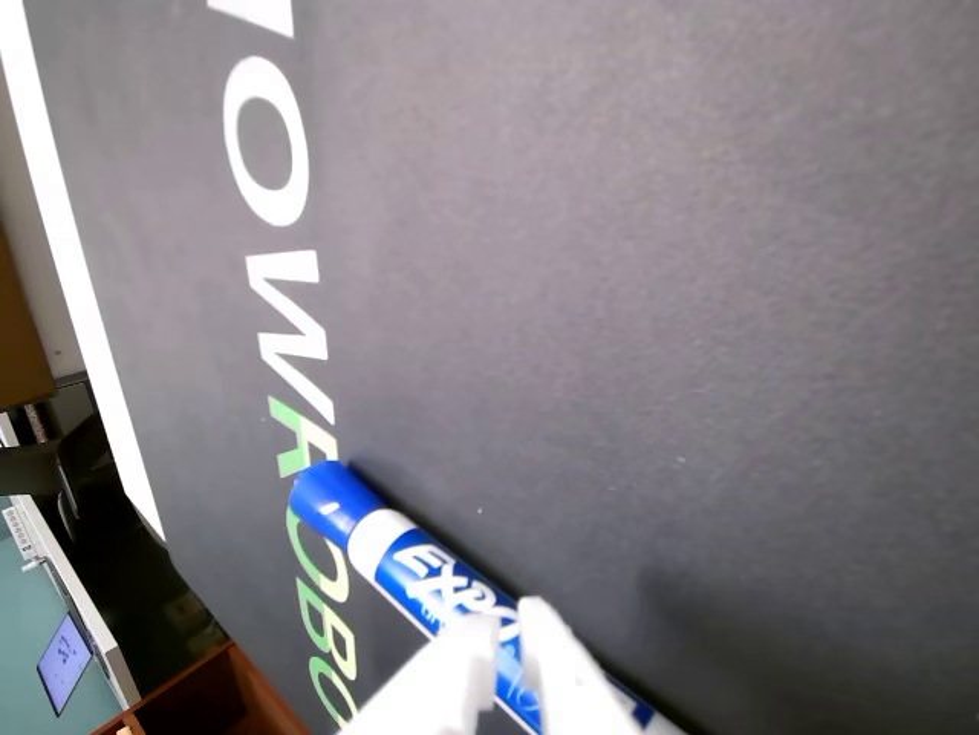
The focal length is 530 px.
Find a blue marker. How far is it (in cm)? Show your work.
Pixel: (409, 567)
Edges: (407, 616), (459, 560)
Apparent size = √((459 - 407)² + (616 - 560)²) = 76 px
Physical size ≈ 1.7 cm
Depth = focal length · physical size / apparent size = 530 · 1.7 / 76 = 11.9 cm
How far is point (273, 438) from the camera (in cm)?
19.0
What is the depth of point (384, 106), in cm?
10.2
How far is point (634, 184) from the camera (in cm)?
7.5
